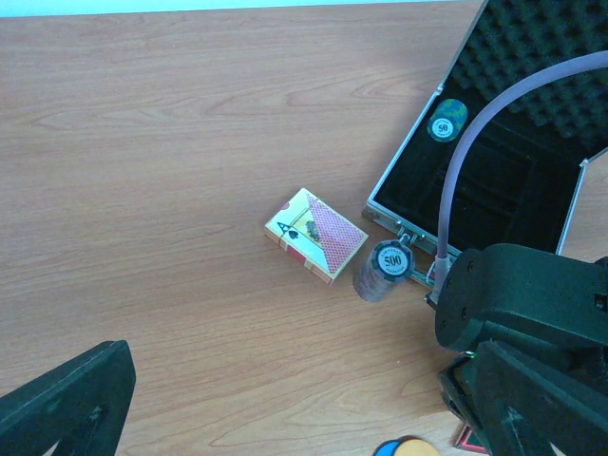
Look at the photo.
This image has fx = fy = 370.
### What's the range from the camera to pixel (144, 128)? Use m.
about 0.452m

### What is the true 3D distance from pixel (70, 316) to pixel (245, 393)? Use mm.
about 180mm

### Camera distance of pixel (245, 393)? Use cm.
about 33.3cm

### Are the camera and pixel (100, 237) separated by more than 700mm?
no

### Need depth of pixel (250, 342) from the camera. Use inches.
about 13.9in

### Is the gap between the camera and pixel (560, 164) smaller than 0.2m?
no

